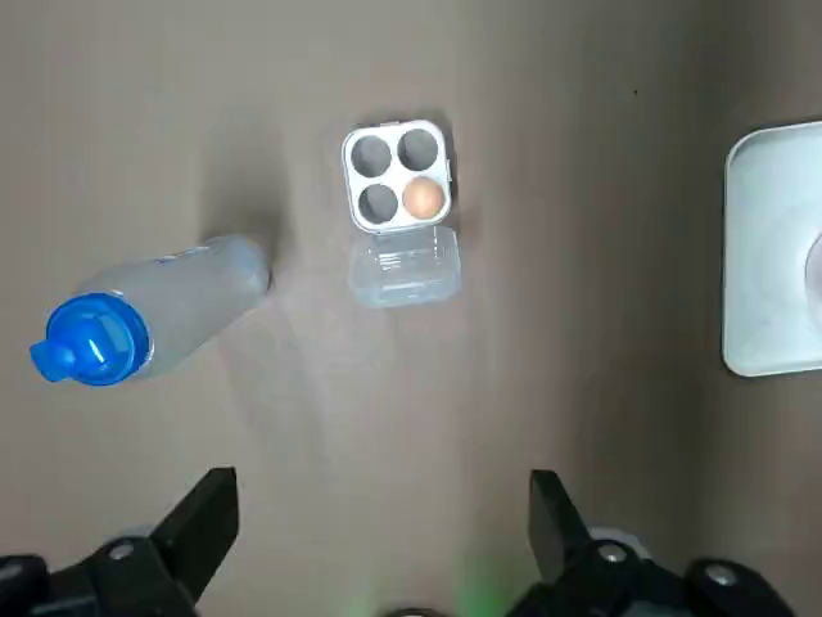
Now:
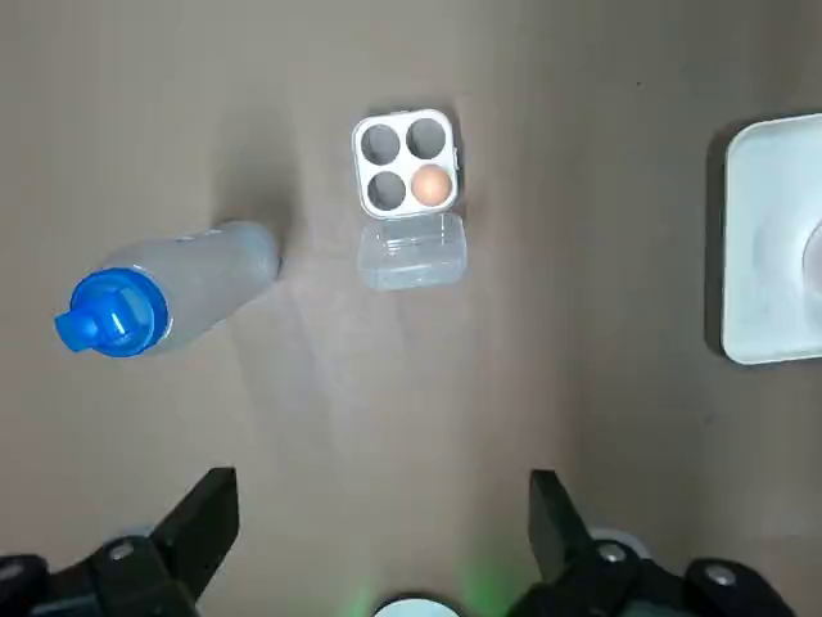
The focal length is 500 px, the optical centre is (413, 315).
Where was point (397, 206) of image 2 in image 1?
[389, 219]
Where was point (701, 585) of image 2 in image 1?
on the gripper
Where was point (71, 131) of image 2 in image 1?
[55, 144]
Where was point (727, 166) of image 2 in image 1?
[726, 175]
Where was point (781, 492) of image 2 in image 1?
[783, 506]
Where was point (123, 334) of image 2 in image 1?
[102, 363]
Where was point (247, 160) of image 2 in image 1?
[235, 172]
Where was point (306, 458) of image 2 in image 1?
[299, 473]
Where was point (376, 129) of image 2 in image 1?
[367, 140]
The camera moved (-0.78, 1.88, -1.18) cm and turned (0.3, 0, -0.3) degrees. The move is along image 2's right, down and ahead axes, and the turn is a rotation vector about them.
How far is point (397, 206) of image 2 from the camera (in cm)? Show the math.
Same point in image 1: (389, 219)
Lens distortion: small
Without the rotation = (389, 219) rotated by (-0.3, 0, 0.3) degrees = (390, 222)
Shift in y = 222 - 206 = 16 px
Pixels from centre = 222 - 315 = -93 px
Depth = (focal length × move down - pixels from centre × move ahead) / shift = (500 × 1.88 - (-93) × (-1.18)) / 16 = (940 - 109.74) / 16 = 830.26 / 16 = 51.9 cm
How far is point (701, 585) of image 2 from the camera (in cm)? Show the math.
Same point in image 1: it moves with the camera, so can't triangulate
Estimated depth ≈ 8.8 cm
